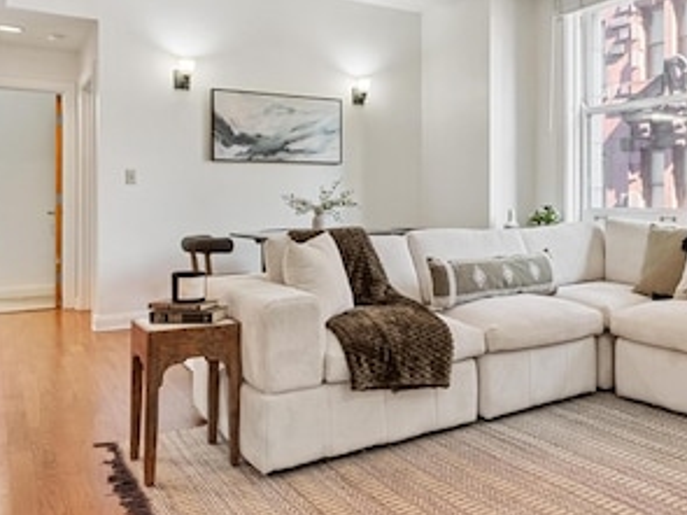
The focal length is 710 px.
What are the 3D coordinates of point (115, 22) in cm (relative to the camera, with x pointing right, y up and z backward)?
(-166, 176, -549)

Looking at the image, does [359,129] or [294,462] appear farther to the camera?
[359,129]

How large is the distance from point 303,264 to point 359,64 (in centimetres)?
383

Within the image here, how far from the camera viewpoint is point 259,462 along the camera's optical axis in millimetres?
2712

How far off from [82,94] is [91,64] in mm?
783

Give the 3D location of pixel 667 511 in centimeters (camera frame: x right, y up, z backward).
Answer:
(103, -81, -218)

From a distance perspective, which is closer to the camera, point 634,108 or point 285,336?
point 285,336

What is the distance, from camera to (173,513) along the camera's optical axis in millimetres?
2439

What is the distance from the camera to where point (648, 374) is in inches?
125

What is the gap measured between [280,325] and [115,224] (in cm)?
333

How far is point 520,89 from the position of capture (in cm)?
580

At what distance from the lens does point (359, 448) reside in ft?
9.40

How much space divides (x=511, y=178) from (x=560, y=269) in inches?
76.4

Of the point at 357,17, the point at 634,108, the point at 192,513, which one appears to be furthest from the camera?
the point at 357,17

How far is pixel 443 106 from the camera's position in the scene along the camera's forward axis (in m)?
6.17

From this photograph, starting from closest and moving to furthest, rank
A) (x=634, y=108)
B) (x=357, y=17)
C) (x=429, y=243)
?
1. (x=429, y=243)
2. (x=634, y=108)
3. (x=357, y=17)

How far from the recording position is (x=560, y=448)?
2780mm

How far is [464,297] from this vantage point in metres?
3.44

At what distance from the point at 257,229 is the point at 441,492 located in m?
3.92

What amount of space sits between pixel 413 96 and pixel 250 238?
6.96ft

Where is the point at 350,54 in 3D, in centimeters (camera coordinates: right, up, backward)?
(8, 184, -634)

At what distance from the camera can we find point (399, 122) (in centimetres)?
648

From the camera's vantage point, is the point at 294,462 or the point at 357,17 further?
the point at 357,17
